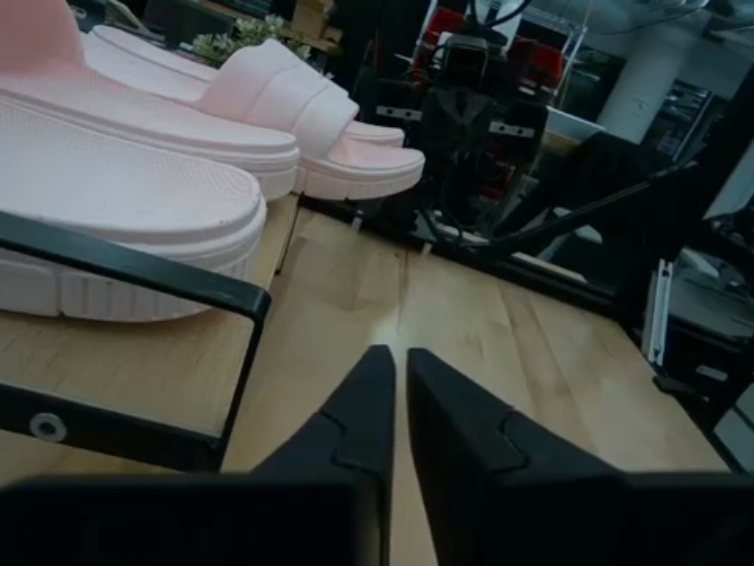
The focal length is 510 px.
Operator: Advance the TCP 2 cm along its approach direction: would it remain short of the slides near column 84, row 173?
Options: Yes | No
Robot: Yes
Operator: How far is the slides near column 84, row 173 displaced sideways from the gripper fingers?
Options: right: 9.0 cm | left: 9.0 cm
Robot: left: 9.0 cm
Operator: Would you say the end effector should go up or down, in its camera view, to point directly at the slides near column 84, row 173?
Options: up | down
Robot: up
